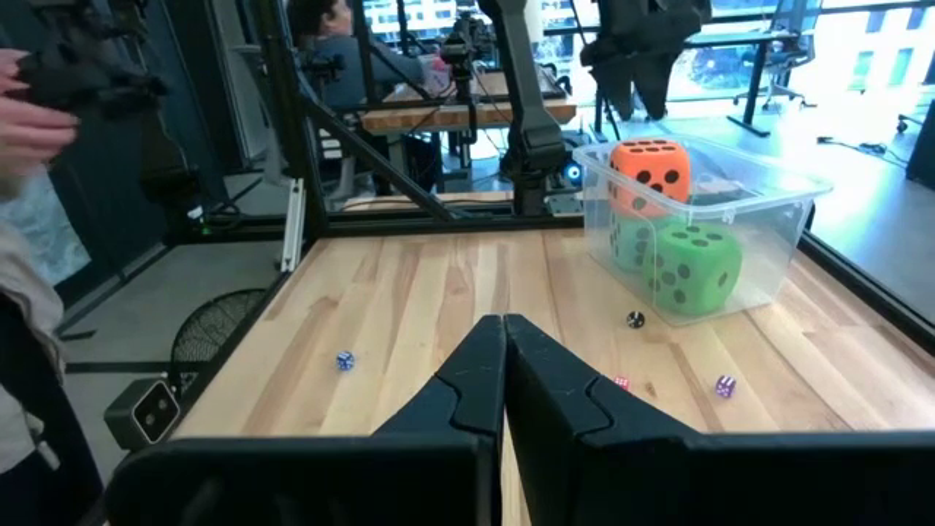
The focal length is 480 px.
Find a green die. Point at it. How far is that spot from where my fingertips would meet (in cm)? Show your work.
Where the fingertips would meet: at (511, 340), depth ≈ 10.9 cm
Green die: at (693, 275), depth ≈ 50.0 cm
Forward = object depth − fingertip depth = 50.0 − 10.9 = 39.1 cm
Right of the fingertips ≈ 23.0 cm
Down from the fingertips ≈ -0.1 cm
Straight-line distance = √(forward² + right² + down²) = √(39.1² + 23.0² + (-0.1)²) = 45.4 cm
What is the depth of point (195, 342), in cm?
123.7
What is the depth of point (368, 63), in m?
1.850
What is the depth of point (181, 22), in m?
3.153
